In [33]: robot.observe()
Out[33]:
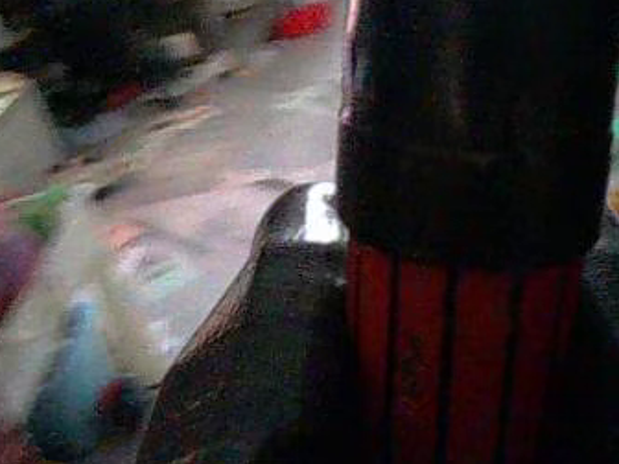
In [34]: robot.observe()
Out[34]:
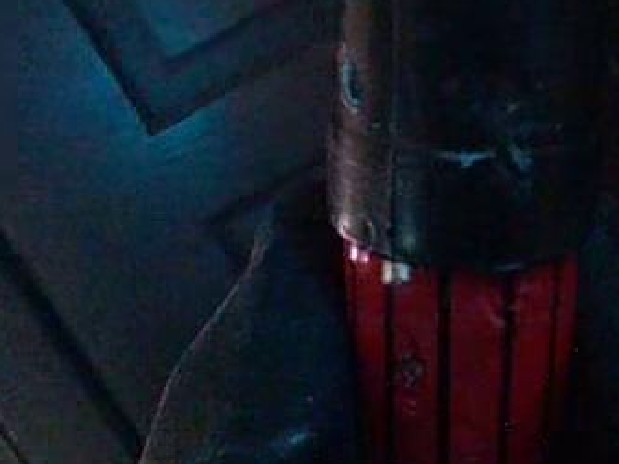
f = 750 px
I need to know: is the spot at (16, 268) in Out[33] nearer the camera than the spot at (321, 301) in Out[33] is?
No

